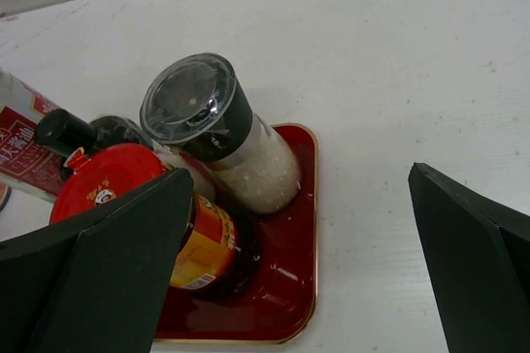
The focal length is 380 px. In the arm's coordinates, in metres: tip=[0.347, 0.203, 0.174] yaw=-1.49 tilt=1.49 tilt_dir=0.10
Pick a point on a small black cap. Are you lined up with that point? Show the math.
Small black cap: pixel (61, 133)
Going straight down, the gripper lands at: (370, 270)
Gap right in the image ≈ -0.145 m
Gap up in the image ≈ 0.052 m
Image right, in the arm's axes = (cos(yaw), sin(yaw)) = (cos(-1.49), sin(-1.49)) = (0.081, -0.997)
Image up, in the arm's axes = (-sin(yaw), cos(yaw)) = (0.997, 0.081)
Move = gap right * image right + gap up * image up = -0.145 * (0.081, -0.997) + 0.052 * (0.997, 0.081) = (0.040, 0.149) m
Goal = tip + move = (0.347, 0.203) + (0.040, 0.149) = (0.387, 0.352) m
Distance to move = sqrt(0.040^2 + 0.149^2) = 0.154 m
Lined up (within 0.02 m)? 0.154 >= 0.02, so no
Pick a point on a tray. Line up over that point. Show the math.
Tray: pixel (273, 309)
Going straight down, the gripper lands at: (370, 270)
Gap right in the image ≈ -0.071 m
Gap up in the image ≈ -0.022 m
Image right, in the arm's axes = (cos(yaw), sin(yaw)) = (cos(-1.49), sin(-1.49)) = (0.081, -0.997)
Image up, in the arm's axes = (-sin(yaw), cos(yaw)) = (0.997, 0.081)
Move = gap right * image right + gap up * image up = -0.071 * (0.081, -0.997) + (-0.022) * (0.997, 0.081) = (-0.028, 0.069) m
Goal = tip + move = (0.347, 0.203) + (-0.028, 0.069) = (0.319, 0.272) m
Distance to move = sqrt((-0.028)^2 + 0.069^2) = 0.074 m
Lined up before the move (within 0.02 m)? 0.074 >= 0.02, so no
